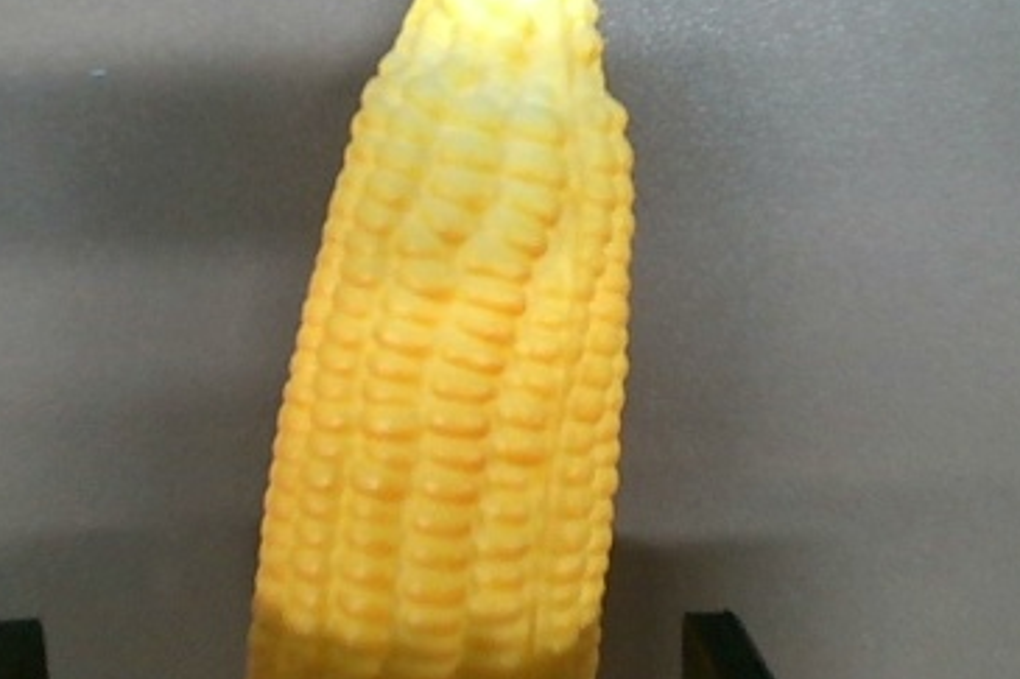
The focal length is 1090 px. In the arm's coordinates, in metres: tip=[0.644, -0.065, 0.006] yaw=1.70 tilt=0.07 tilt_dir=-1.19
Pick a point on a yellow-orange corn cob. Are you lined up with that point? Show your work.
Yellow-orange corn cob: at (437, 537)
Spot straight below the gripper: (368, 629)
Offset right in the picture ~ 0.012 m
Offset up in the picture ~ 0.029 m
Picture right, in the arm's axes = (cos(yaw), sin(yaw)) = (cos(1.70), sin(1.70)) = (-0.129, 0.992)
Picture up, in the arm's axes = (-sin(yaw), cos(yaw)) = (-0.992, -0.129)
Move = offset right * picture right + offset up * picture up = 0.012 * (-0.129, 0.992) + 0.029 * (-0.992, -0.129) = (-0.030, 0.008) m
Target = tip + move = (0.644, -0.065) + (-0.030, 0.008) = (0.614, -0.057) m
Length of the move = sqrt((-0.030)**2 + 0.008**2) = 0.031 m
Lined up (within 0.02 m)? 0.031 >= 0.02, so no
